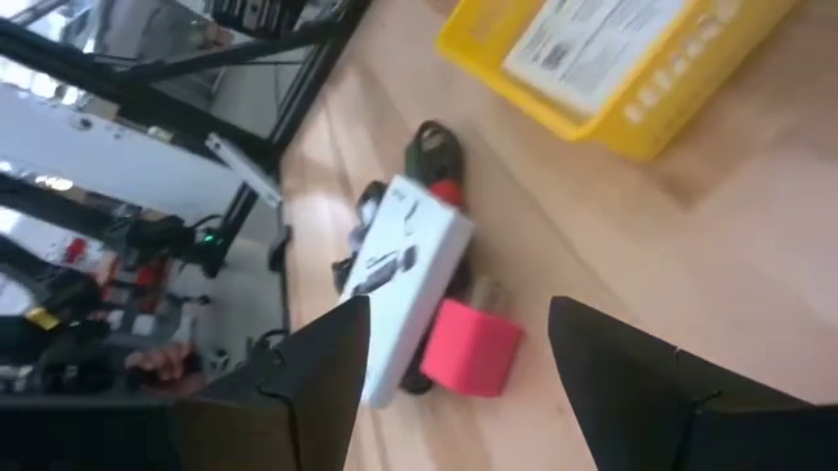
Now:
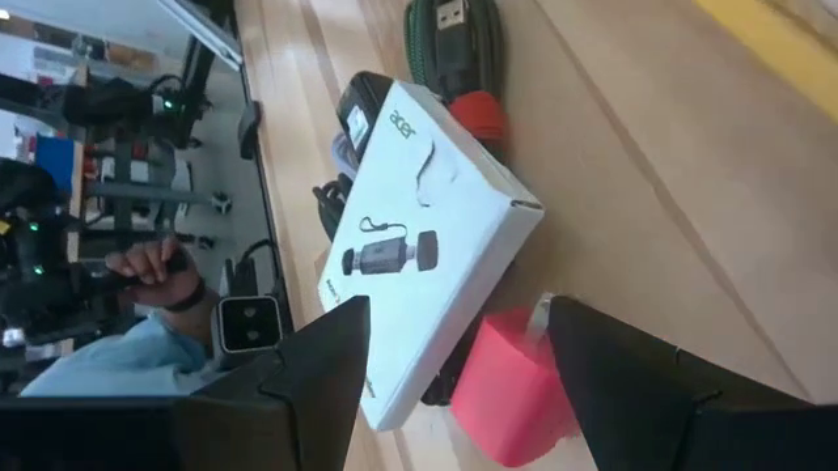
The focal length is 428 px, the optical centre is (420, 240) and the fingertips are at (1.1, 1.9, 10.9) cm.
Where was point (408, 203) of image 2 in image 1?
[399, 237]
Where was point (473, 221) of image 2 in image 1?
[435, 230]
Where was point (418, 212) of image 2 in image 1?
[405, 239]
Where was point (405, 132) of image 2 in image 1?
[400, 198]
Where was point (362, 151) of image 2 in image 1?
[371, 222]
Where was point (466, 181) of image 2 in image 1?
[432, 211]
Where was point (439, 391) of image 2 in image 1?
[416, 376]
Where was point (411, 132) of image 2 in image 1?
[404, 197]
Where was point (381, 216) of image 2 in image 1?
[380, 253]
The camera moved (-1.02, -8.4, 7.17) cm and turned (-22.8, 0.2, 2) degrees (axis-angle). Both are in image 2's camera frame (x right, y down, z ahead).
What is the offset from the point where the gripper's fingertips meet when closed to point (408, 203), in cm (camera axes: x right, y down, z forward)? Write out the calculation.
Match in image 1: (399, 237)
Lens distortion: small
Corrected for the turn = (399, 237) rotated by (22.8, -0.2, -2) degrees = (392, 57)
Shift in y = 57 - 203 = -146 px
Pixels from centre = 57 - 240 = -183 px
Depth = (focal length * move down - pixels from centre * move ahead) / shift = (428 * (-8.4) - (-183) * 7.17) / (-146) = (-3595.2 - (-1312.11)) / (-146) = -2283.09 / (-146) = 15.6 cm
Right of the camera = (x - centre x) * depth / focal length = (408 - 420) * 15.6 / 428 = -0.4 cm
Down from the camera = (y - centre y) * depth / focal length = (203 - 240) * 15.6 / 428 = -1.3 cm
From the fingertips = (right, down, depth) - fingertips = (-0.4, -1.3, 15.6) - (1.1, 1.9, 10.9) = (-1.5, -3.2, 4.7) cm
Would closing now pinch that exact spot? no
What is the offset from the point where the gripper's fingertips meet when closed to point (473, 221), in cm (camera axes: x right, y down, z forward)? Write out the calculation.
Match in image 1: (435, 230)
Lens distortion: small
Corrected for the turn = (435, 230) rotated by (22.8, -0.2, -2) degrees = (431, 48)
Shift in y = 48 - 221 = -173 px
Pixels from centre = 48 - 240 = -192 px
Depth = (focal length * move down - pixels from centre * move ahead) / shift = (428 * (-8.4) - (-192) * 7.17) / (-173) = (-3595.2 - (-1376.64)) / (-173) = -2218.56 / (-173) = 12.8 cm
Right of the camera = (x - centre x) * depth / focal length = (473 - 420) * 12.8 / 428 = 1.6 cm
Down from the camera = (y - centre y) * depth / focal length = (221 - 240) * 12.8 / 428 = -0.6 cm
From the fingertips = (right, down, depth) - fingertips = (1.6, -0.6, 12.8) - (1.1, 1.9, 10.9) = (0.5, -2.5, 1.9) cm
Would closing now pinch that exact spot? no
